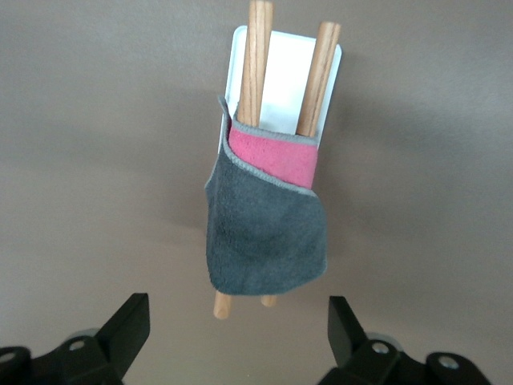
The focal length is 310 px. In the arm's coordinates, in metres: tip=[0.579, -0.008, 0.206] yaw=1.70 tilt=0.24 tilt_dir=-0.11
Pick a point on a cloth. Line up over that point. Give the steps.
Cloth: pixel (267, 228)
Where the gripper would land: (250, 247)
Gap right in the picture ≈ 0.013 m
Gap up in the picture ≈ 0.012 m
Picture right, in the arm's axes = (cos(yaw), sin(yaw)) = (cos(1.70), sin(1.70)) = (-0.129, 0.992)
Picture up, in the arm's axes = (-sin(yaw), cos(yaw)) = (-0.992, -0.129)
Move = gap right · picture right + gap up · picture up = 0.013 · (-0.129, 0.992) + 0.012 · (-0.992, -0.129) = (-0.014, 0.011) m
Target = tip + move = (0.579, -0.008) + (-0.014, 0.011) = (0.565, 0.003) m
Distance to move = √((-0.014)² + 0.011²) = 0.018 m
Lined up before moving (within 0.02 m)? 0.018 < 0.02, so yes
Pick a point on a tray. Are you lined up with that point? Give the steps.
Tray: pixel (282, 75)
Where the gripper would land: (250, 247)
Gap right in the picture ≈ 0.024 m
Gap up in the picture ≈ 0.125 m
Picture right, in the arm's axes = (cos(yaw), sin(yaw)) = (cos(1.70), sin(1.70)) = (-0.129, 0.992)
Picture up, in the arm's axes = (-sin(yaw), cos(yaw)) = (-0.992, -0.129)
Move = gap right · picture right + gap up · picture up = 0.024 · (-0.129, 0.992) + 0.125 · (-0.992, -0.129) = (-0.127, 0.008) m
Target = tip + move = (0.579, -0.008) + (-0.127, 0.008) = (0.452, 0.000) m
Distance to move = √((-0.127)² + 0.008²) = 0.127 m
Lined up (within 0.02 m)? 0.127 ≥ 0.02, so no
